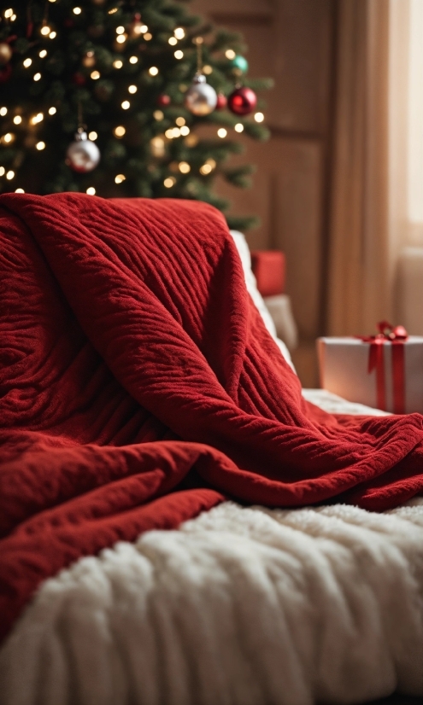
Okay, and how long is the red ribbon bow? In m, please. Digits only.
0.16
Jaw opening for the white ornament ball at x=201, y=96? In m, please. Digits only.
0.06
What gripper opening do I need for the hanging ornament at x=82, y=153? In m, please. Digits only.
0.07
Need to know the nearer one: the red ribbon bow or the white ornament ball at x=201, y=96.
red ribbon bow
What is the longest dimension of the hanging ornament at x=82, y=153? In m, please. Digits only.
0.09
